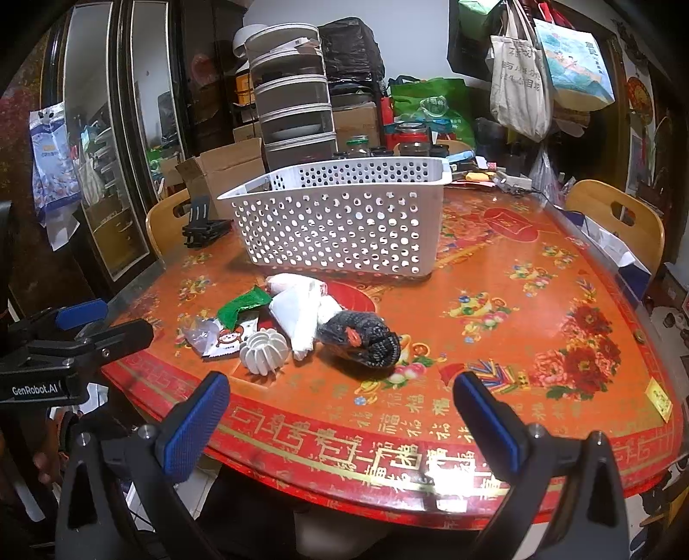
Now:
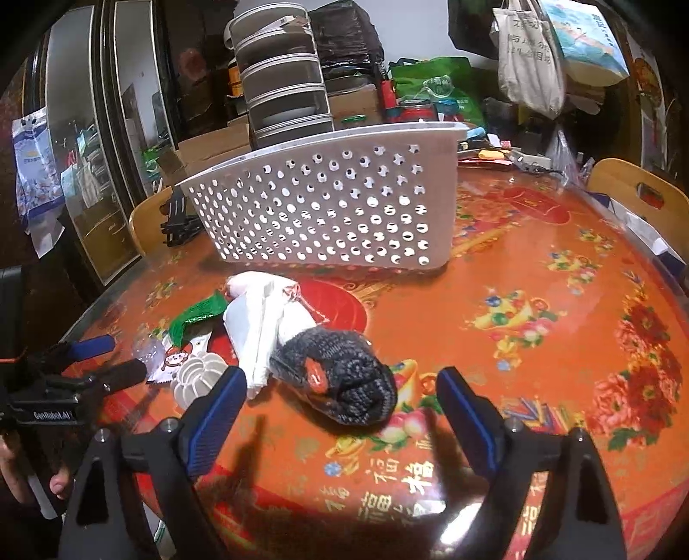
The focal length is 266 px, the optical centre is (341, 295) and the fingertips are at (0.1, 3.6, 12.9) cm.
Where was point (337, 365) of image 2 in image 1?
[366, 330]
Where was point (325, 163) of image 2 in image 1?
[350, 199]
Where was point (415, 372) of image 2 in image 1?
[409, 342]
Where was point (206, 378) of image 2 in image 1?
[272, 344]
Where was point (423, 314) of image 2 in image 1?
[414, 307]
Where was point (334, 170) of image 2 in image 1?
[357, 205]
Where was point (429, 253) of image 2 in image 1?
[419, 265]
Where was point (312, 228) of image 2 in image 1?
[336, 244]
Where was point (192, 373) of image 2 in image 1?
[257, 343]
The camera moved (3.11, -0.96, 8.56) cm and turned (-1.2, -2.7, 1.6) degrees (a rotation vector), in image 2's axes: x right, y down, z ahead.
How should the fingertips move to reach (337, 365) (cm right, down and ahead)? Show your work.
Match in image 1: (366, 330)
Lens distortion: small
Without the rotation = (366, 330) rotated by (1.2, 2.7, -1.6) degrees = (380, 324)
Disparity in x = 380 - 337 = 43 px
Pixels from centre = 380 - 341 = 39 px
Depth = (focal length * move right - pixels from centre * move ahead) / disparity = (266 * 3.11 - 39 * 8.56) / 43 = (827.26 - 333.84) / 43 = 493.42 / 43 = 11.5 cm
Right of the camera = (x - centre x) * depth / focal length = (337 - 341) * 11.5 / 266 = -0.2 cm
Down from the camera = (y - centre y) * depth / focal length = (365 - 295) * 11.5 / 266 = 3.0 cm
Offset = (right, down, depth) - fingertips = (-0.2, 3.0, 11.5) - (0.1, 3.6, 12.9) = (-0.3, -0.6, -1.4) cm
Would closing now pinch that exact spot? yes
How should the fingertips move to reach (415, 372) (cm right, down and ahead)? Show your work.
Match in image 1: (409, 342)
Lens distortion: too large to triangulate
Estimated depth: about 15.4 cm
Right of the camera: about 4.5 cm
Down from the camera: about 4.8 cm
Offset = (right, down, depth) - fingertips = (4.5, 4.8, 15.4) - (0.1, 3.6, 12.9) = (4.4, 1.2, 2.5) cm
Would closing now pinch that exact spot? no
